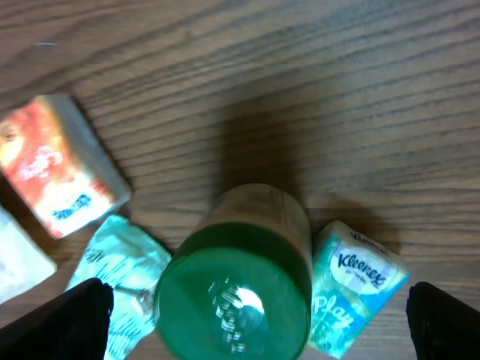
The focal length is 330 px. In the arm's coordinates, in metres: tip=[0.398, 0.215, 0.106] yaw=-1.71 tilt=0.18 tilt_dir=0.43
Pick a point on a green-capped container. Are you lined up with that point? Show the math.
Green-capped container: at (232, 306)
Spot straight below the gripper: (274, 242)
Offset right in the picture: about -0.015 m
Offset up in the picture: about -0.022 m
Picture right, in the arm's axes = (cos(yaw), sin(yaw)) = (cos(-1.71), sin(-1.71)) = (-0.139, -0.990)
Picture up, in the arm's axes = (-sin(yaw), cos(yaw)) = (0.990, -0.139)
Move = offset right * picture right + offset up * picture up = -0.015 * (-0.139, -0.990) + (-0.022) * (0.990, -0.139) = (-0.020, 0.018) m
Target = tip + move = (0.398, 0.215) + (-0.020, 0.018) = (0.378, 0.233) m
Length of the move = sqrt((-0.020)^2 + 0.018^2) = 0.027 m
Lined up (within 0.02 m)? 0.027 >= 0.02, so no
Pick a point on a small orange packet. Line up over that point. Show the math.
Small orange packet: at (43, 148)
Spot straight below the gripper: (274, 242)
Offset right in the picture: about -0.134 m
Offset up in the picture: about 0.026 m
Picture right, in the arm's axes = (cos(yaw), sin(yaw)) = (cos(-1.71), sin(-1.71)) = (-0.139, -0.990)
Picture up, in the arm's axes = (-sin(yaw), cos(yaw)) = (0.990, -0.139)
Move = offset right * picture right + offset up * picture up = -0.134 * (-0.139, -0.990) + 0.026 * (0.990, -0.139) = (0.044, 0.129) m
Target = tip + move = (0.398, 0.215) + (0.044, 0.129) = (0.442, 0.344) m
Length of the move = sqrt(0.044^2 + 0.129^2) = 0.136 m
Lined up before the move (within 0.02 m)? 0.136 >= 0.02, so no
